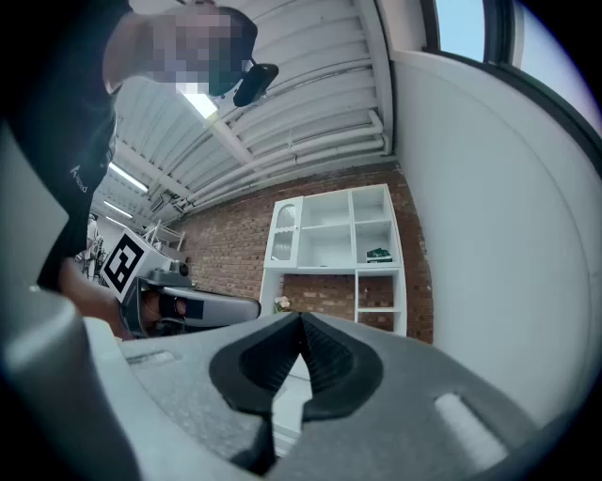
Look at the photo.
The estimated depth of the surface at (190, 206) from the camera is 2654 millimeters.
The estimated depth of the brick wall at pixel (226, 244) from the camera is 1985 millimeters.
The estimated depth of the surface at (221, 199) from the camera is 2532 millimeters.
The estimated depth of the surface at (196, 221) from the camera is 2766 millimeters.
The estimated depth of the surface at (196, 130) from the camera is 1533 millimeters.
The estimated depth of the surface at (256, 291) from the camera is 1473 millimeters.
